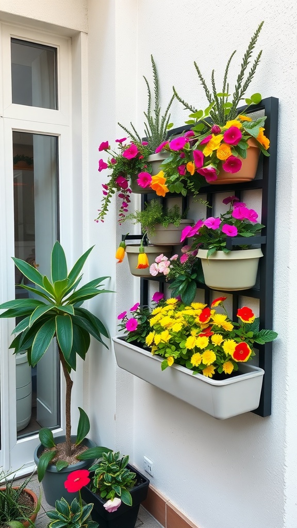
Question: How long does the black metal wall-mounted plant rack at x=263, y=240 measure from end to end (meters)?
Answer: 1.11

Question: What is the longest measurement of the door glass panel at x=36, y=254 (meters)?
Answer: 1.67

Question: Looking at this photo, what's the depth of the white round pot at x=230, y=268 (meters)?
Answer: 2.00

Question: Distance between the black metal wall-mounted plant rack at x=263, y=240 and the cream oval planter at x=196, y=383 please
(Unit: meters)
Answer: 0.58

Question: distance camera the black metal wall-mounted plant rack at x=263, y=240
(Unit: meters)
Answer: 2.02

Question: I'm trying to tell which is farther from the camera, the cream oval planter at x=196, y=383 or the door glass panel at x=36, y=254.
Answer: door glass panel

